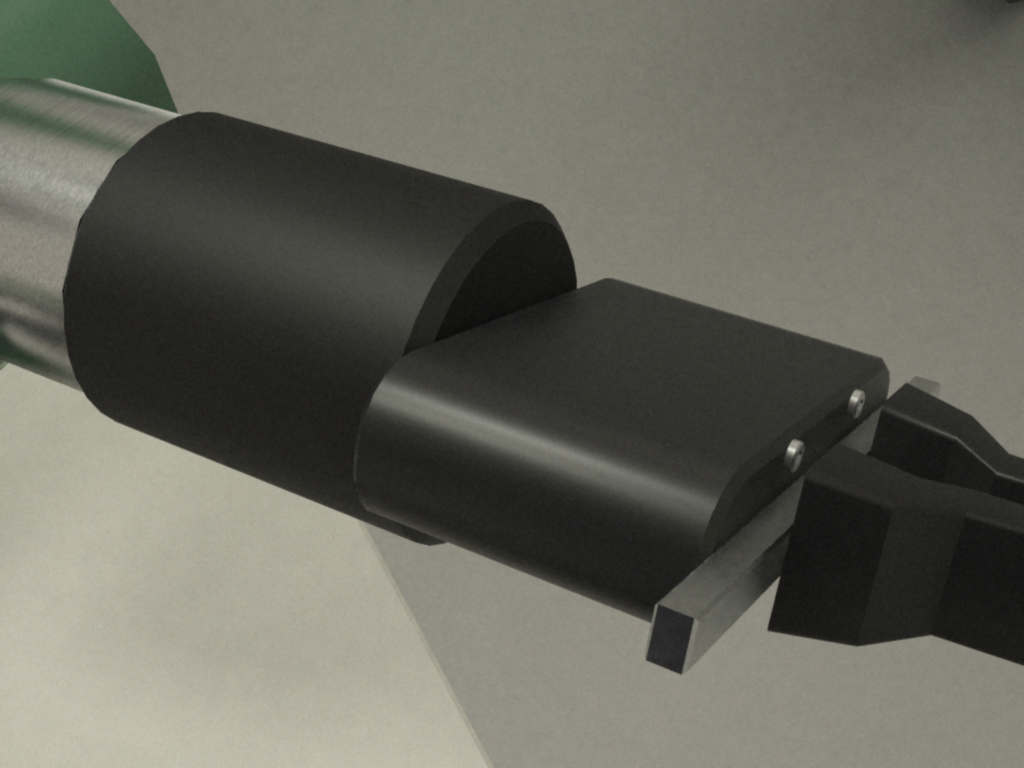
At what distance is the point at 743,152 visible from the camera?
1.792 metres

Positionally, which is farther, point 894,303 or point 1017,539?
point 894,303

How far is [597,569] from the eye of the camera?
8.33 inches

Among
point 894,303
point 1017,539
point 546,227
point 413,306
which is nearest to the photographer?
point 1017,539

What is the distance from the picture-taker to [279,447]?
25.8 cm

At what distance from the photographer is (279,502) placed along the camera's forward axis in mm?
477

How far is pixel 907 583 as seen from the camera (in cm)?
21.7

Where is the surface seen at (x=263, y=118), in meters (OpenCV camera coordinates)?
(-0.309, -0.330, 1.846)

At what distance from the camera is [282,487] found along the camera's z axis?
10.80 inches

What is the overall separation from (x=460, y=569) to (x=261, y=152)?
1.078m

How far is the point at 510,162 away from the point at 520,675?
73.7cm

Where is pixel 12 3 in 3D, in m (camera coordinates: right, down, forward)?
(-0.106, -0.081, 0.316)

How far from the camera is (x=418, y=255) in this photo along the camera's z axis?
9.65 inches

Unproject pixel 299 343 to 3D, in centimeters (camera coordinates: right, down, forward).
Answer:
(-3.6, -0.7, 24.8)

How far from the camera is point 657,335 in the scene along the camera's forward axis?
0.262 metres

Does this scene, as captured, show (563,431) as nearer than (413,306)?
Yes

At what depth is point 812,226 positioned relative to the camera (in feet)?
5.533

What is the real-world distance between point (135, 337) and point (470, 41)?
177.0 centimetres

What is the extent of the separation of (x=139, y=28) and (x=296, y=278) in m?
1.871

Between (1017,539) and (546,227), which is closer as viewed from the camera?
(1017,539)

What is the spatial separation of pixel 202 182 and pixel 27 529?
9.50 inches

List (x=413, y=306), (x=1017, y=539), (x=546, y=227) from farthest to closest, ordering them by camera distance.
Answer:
(x=546, y=227) > (x=413, y=306) > (x=1017, y=539)

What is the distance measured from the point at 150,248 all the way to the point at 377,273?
45 millimetres
